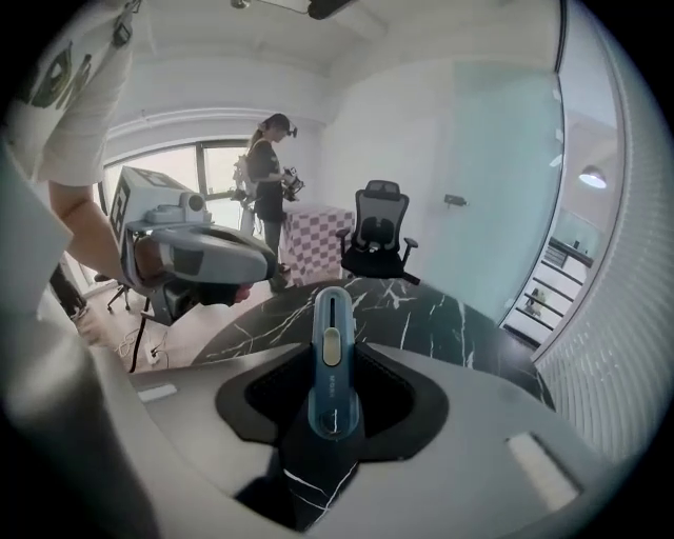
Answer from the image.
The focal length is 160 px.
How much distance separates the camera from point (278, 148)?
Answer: about 217.3 centimetres
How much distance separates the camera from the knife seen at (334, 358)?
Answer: about 9.6 centimetres
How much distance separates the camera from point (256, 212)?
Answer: about 124.2 centimetres
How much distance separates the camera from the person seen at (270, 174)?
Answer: about 112.5 centimetres
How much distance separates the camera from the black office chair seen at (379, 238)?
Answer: about 164.2 centimetres
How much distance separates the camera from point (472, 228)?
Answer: about 117.5 centimetres
